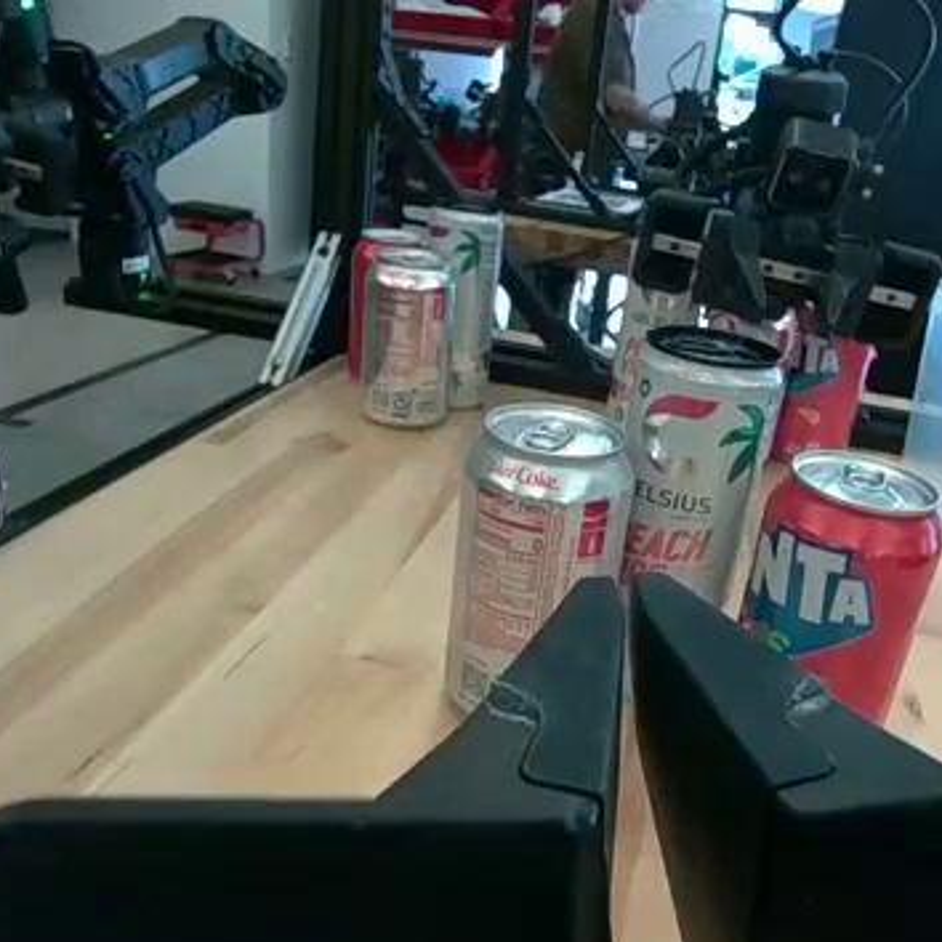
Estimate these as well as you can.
Is the width of the silver can near x=408, y=317 shorter than 0.1 m?

yes

To move the silver can near x=408, y=317 onto the spot where the red can near x=384, y=238 is, which way and how far in camera left/right, up/down and forward/back? Round it.

left 0.02 m, up 0.07 m, forward 0.04 m

